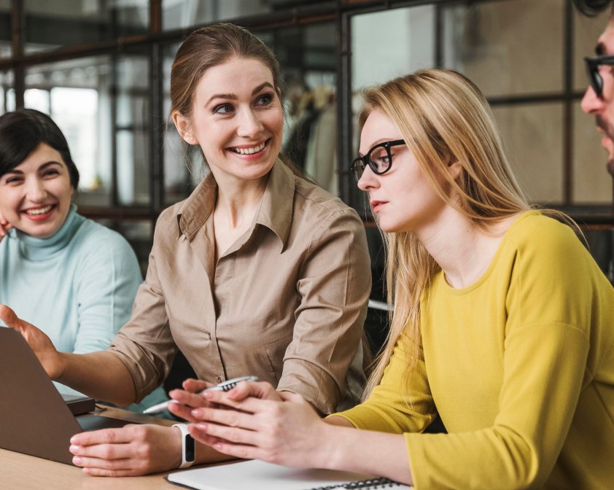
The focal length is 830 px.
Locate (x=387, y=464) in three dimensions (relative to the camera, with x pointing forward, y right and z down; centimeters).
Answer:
(112, 11, 30)

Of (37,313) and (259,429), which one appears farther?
(37,313)

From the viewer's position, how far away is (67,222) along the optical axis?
2.42 metres

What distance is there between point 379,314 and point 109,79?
2662 mm

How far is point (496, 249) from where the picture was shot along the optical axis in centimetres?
131

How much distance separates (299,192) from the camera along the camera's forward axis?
188cm

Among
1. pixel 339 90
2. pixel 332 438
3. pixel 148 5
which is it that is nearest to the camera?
pixel 332 438

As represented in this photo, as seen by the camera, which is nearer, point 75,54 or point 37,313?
point 37,313

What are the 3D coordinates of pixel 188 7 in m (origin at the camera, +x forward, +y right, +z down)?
(3.87, -0.56, -1.11)

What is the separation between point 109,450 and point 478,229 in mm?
683

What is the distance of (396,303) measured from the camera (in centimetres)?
152

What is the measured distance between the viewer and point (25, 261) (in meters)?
2.49

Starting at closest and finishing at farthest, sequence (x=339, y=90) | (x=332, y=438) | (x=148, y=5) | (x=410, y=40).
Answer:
1. (x=332, y=438)
2. (x=339, y=90)
3. (x=148, y=5)
4. (x=410, y=40)

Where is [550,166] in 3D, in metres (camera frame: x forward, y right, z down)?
(6.47, 1.91, -0.61)

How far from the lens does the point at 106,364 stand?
1.82 metres

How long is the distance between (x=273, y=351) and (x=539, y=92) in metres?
5.09

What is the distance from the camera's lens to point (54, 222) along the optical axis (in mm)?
2402

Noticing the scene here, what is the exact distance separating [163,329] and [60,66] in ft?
8.52

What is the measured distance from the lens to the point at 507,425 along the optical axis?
113 cm

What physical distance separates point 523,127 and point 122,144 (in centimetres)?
334

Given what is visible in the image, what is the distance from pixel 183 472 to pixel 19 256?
1.44 metres

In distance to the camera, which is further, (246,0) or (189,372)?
(246,0)

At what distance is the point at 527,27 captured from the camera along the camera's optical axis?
21.6 feet
